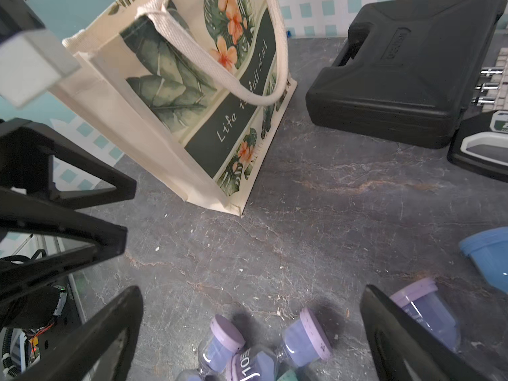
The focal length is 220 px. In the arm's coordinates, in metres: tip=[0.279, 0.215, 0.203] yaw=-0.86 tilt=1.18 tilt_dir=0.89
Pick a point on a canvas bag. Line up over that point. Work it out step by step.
Canvas bag: at (156, 80)
Spot straight below the gripper: (318, 339)
Error right in the image ~ -0.088 m
Error up in the image ~ 0.180 m
Image right, in the arm's axes = (cos(yaw), sin(yaw)) = (cos(-0.86), sin(-0.86)) = (0.652, -0.758)
Image up, in the arm's axes = (-sin(yaw), cos(yaw)) = (0.758, 0.652)
Move = error right * image right + error up * image up = -0.088 * (0.652, -0.758) + 0.180 * (0.758, 0.652) = (0.079, 0.184) m
Goal = tip + move = (0.279, 0.215) + (0.079, 0.184) = (0.358, 0.399) m
Length of the move = sqrt(0.079**2 + 0.184**2) = 0.200 m
Lined up before the move (within 0.02 m)? 0.200 >= 0.02, so no
